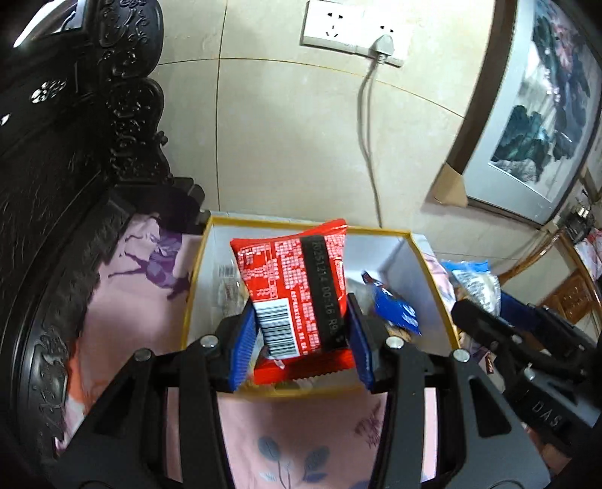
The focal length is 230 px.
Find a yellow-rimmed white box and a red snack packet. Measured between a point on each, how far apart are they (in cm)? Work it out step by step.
Yellow-rimmed white box: at (389, 253), depth ≈ 40.0 cm
Red snack packet: at (293, 277), depth ≈ 10.9 cm
Difference in the image plane ≈ 16.6 cm
Depth difference = 40.0 − 10.9 = 29.1 cm
Straight-line distance = √(difference in the image plane² + depth difference²) = √(16.6² + 29.1²) = 33.5 cm
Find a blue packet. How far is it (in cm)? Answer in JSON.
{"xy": [391, 308], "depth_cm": 29.8}
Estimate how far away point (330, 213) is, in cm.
52.3
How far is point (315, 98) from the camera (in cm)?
33.9
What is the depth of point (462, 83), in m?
0.286
